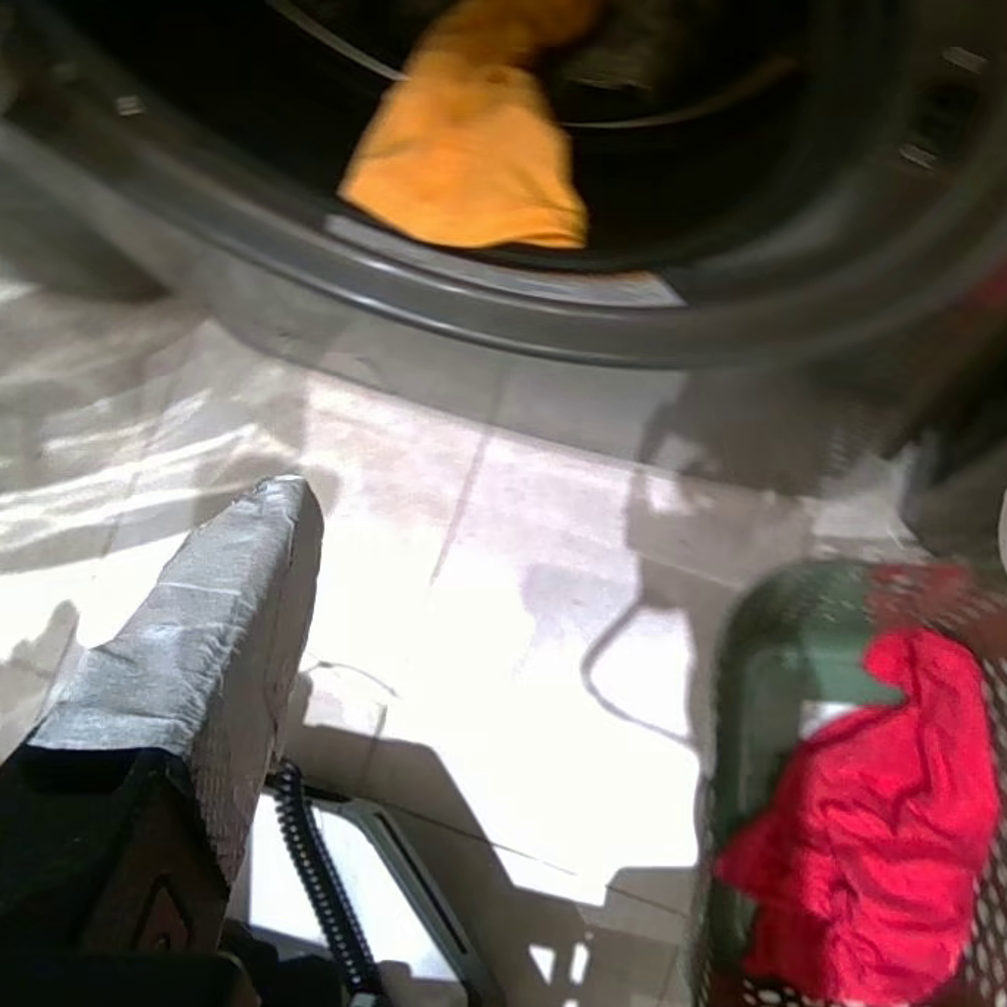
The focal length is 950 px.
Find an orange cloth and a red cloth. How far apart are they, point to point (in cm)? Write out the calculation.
Orange cloth: pixel (460, 159), depth ≈ 56.5 cm
Red cloth: pixel (858, 856), depth ≈ 76.9 cm
Gap across the image ≈ 57.1 cm
Depth gap = 76.9 − 56.5 = 20.4 cm
Total distance = √(gap across the image² + depth gap²) = √(57.1² + 20.4²) = 60.6 cm
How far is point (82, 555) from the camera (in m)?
0.963
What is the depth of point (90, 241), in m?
0.878
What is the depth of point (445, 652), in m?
0.919
